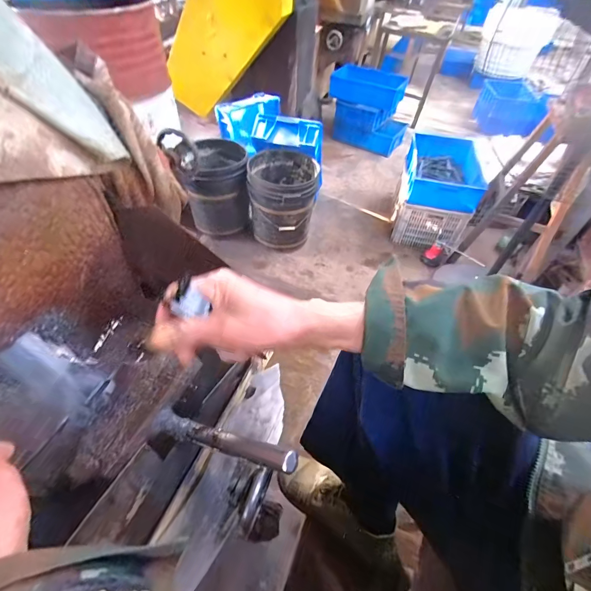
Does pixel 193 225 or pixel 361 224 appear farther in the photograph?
pixel 361 224

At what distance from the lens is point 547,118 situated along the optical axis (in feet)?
5.010

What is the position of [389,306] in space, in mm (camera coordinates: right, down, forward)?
(84, 9, 294)

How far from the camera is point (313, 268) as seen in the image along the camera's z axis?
6.018 feet

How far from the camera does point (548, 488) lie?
314 mm

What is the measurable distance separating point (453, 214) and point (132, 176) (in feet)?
5.452

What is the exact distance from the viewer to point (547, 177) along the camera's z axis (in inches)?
77.35

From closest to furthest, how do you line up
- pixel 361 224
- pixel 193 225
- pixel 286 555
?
1. pixel 286 555
2. pixel 193 225
3. pixel 361 224

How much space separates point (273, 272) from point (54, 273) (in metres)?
1.332

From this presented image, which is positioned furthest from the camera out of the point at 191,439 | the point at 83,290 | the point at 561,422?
the point at 83,290

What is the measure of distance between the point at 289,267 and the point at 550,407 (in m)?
1.586

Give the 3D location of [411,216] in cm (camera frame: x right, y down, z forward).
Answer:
(64.1, -43.8, 182.0)

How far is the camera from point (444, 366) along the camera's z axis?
0.930 ft

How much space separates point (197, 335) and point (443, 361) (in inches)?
8.33

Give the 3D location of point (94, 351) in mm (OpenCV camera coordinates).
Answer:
(-342, 96, 559)

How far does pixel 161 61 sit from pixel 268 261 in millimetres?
1067

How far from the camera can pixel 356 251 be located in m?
1.894

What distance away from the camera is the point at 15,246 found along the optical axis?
0.396m

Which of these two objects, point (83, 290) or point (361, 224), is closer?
point (83, 290)

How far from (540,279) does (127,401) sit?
2161 mm

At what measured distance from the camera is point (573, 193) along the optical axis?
1.482m

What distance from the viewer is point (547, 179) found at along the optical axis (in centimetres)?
196.6

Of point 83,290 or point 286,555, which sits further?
point 286,555
